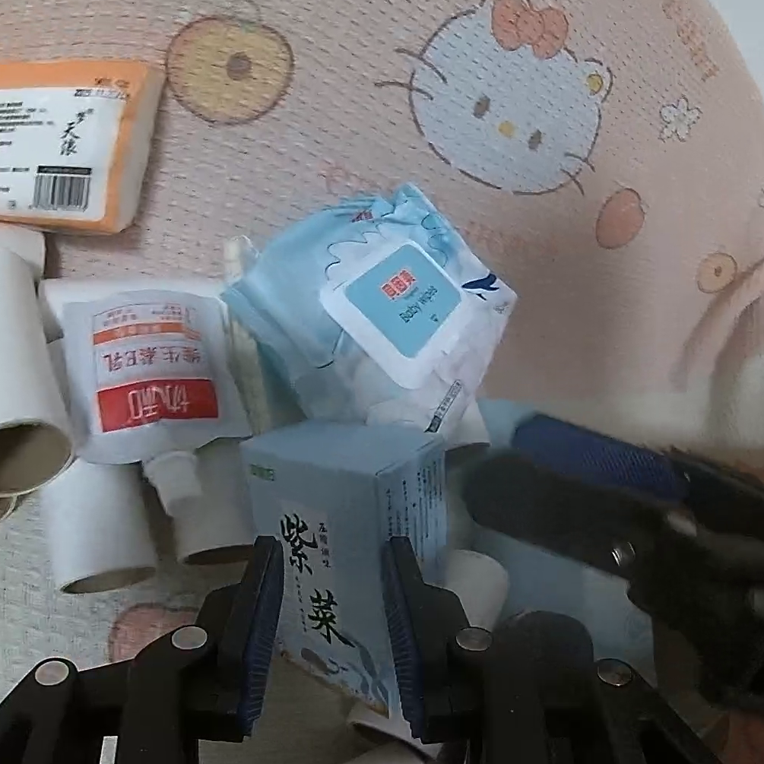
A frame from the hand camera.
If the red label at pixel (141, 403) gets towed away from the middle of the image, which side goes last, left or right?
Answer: right
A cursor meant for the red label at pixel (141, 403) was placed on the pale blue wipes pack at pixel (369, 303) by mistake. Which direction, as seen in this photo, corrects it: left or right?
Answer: left
